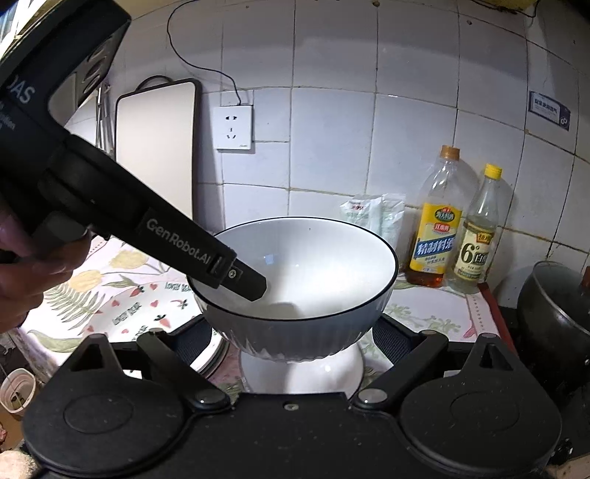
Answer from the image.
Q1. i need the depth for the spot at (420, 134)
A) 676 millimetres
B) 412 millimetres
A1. B

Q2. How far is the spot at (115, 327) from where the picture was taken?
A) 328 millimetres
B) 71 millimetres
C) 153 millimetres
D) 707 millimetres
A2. A

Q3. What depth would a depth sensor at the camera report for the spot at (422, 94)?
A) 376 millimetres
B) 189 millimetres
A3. A

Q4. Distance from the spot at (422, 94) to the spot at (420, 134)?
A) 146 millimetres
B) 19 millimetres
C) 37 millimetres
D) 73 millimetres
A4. D

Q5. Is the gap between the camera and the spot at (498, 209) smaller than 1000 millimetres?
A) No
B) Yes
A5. B

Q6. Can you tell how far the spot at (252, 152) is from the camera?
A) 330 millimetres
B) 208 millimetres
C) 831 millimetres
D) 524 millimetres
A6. D

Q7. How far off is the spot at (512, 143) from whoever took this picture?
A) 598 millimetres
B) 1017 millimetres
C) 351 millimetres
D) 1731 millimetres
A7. C

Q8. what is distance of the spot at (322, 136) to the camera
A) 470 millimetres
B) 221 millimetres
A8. A

